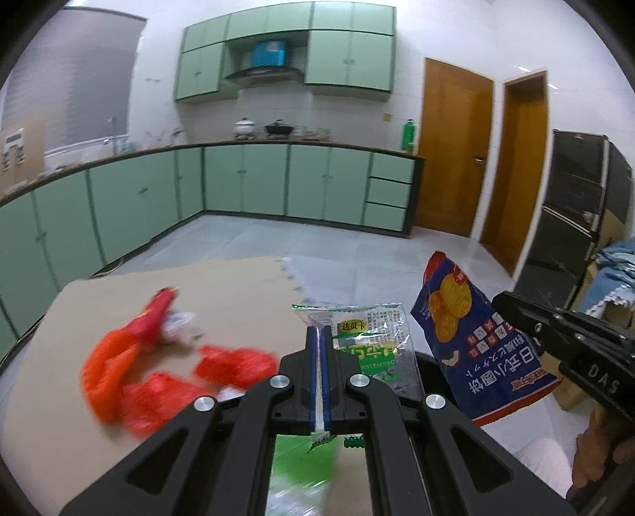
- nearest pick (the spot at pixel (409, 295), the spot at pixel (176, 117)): the spot at pixel (409, 295)
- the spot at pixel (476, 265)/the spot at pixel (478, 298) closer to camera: the spot at pixel (478, 298)
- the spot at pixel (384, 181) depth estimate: 1.92 meters
